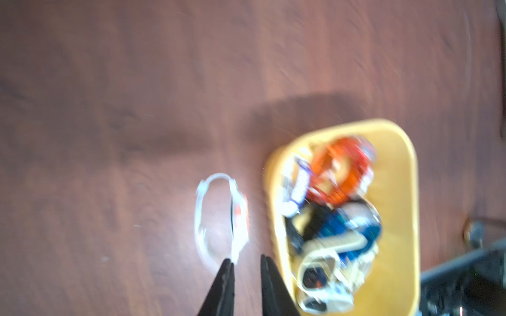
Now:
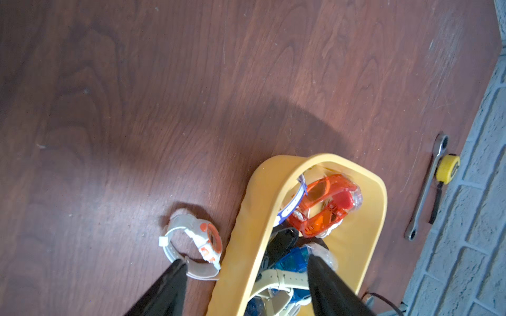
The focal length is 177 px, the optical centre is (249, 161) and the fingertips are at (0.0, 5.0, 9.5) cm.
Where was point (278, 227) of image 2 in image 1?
[300, 206]
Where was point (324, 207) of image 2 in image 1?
[349, 165]
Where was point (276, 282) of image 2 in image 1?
[316, 250]
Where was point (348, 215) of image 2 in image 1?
[373, 164]
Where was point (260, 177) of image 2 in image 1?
[265, 177]
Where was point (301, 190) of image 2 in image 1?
[300, 172]
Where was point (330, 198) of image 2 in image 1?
[348, 158]
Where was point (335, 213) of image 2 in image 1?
[360, 168]
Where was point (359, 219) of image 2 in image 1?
[388, 162]
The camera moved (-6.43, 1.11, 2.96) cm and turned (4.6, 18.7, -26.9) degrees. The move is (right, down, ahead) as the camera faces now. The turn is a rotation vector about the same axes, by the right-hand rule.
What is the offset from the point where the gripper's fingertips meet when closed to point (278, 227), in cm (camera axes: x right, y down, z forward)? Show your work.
Same point in image 1: (300, 206)
Lens distortion: small
With the camera's turn undone = (300, 206) rotated by (-4.6, -18.7, 26.9) degrees = (214, 225)
Parallax in x = 214 - 278 = -64 px
Pixels from centre = 214 - 249 = -35 px
Depth = (focal length × move right - pixels from centre × move ahead) / parallax = (177 × (-6.43) - (-35) × 2.96) / (-64) = (-1138.11 - (-103.6)) / (-64) = -1034.51 / (-64) = 16.2 cm
Right of the camera ≈ 2.6 cm
Down from the camera ≈ 5.6 cm
Offset = (right, down, depth) - fingertips = (2.6, 5.6, 16.2) - (0.0, 5.0, 9.5) = (2.6, 0.6, 6.7) cm
Would closing now pinch that exact spot? no
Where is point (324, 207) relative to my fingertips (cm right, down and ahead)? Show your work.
Same point in image 1: (349, 165)
Lens distortion: small
With the camera's turn undone = (349, 165) rotated by (-4.6, -18.7, 26.9) degrees = (271, 206)
Parallax in x = 271 - 324 = -53 px
Pixels from centre = 271 - 249 = 22 px
Depth = (focal length × move right - pixels from centre × move ahead) / parallax = (177 × (-6.43) - 22 × 2.96) / (-53) = (-1138.11 - 65.12) / (-53) = -1203.23 / (-53) = 22.7 cm
Right of the camera ≈ 9.6 cm
Down from the camera ≈ 5.5 cm
Offset = (right, down, depth) - fingertips = (9.6, 5.5, 22.7) - (0.0, 5.0, 9.5) = (9.6, 0.5, 13.2) cm
Would closing now pinch that exact spot? no
